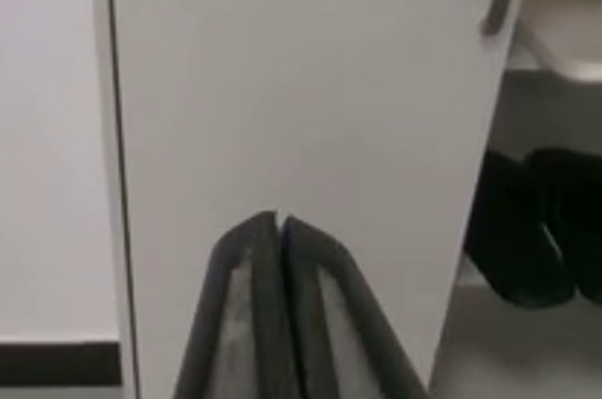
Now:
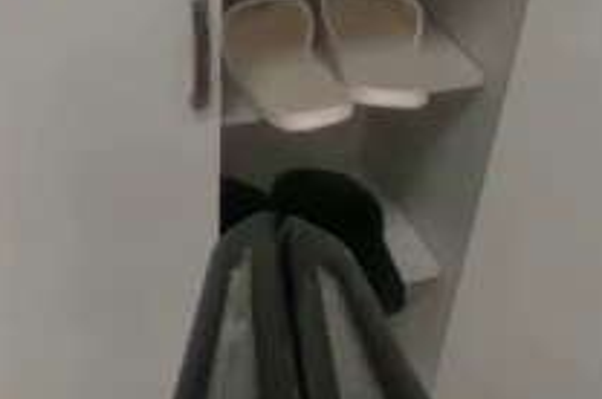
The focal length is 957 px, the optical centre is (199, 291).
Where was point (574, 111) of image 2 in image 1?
out of view
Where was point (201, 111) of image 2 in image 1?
[490, 38]
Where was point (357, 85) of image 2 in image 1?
out of view
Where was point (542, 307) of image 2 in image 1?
out of view
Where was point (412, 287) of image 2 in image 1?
out of view
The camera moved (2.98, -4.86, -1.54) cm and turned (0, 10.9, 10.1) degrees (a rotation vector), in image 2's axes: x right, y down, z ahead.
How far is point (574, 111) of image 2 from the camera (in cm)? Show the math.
Match in image 1: out of view, so can't triangulate
Estimated depth ≈ 58.9 cm
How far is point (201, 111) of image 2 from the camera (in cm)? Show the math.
Match in image 1: (490, 38)
Lens distortion: small
Without the rotation = (490, 38) rotated by (0, -10.9, -10.1) degrees = (254, 17)
Shift in y = 17 − 111 = -94 px
Pixels from centre = 17 − 291 = -274 px
Depth = (focal length × move down − pixels from centre × move ahead) / shift = (957 × (-4.86) − (-274) × (-1.54)) / (-94) = (-4651.02 − 421.96) / (-94) = -5072.98 / (-94) = 54.0 cm
